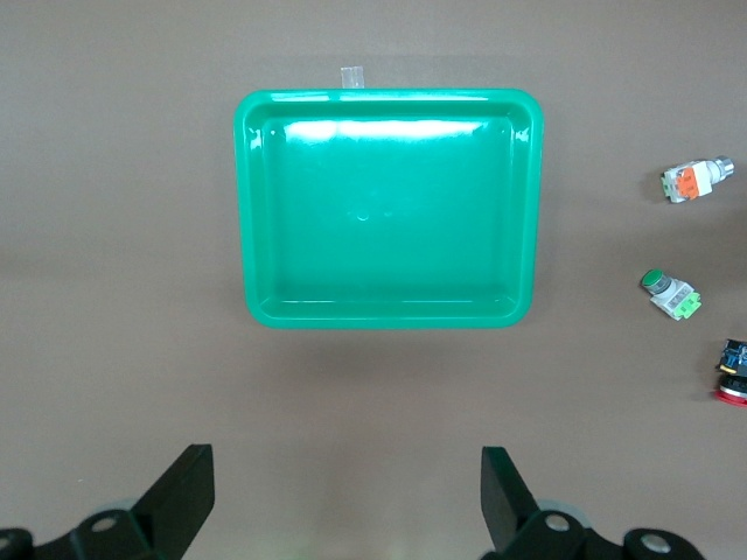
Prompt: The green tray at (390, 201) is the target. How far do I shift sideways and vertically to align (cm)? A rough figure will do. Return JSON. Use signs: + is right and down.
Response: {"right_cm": 3, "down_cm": -13}

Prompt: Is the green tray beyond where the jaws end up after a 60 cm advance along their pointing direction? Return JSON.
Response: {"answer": false}

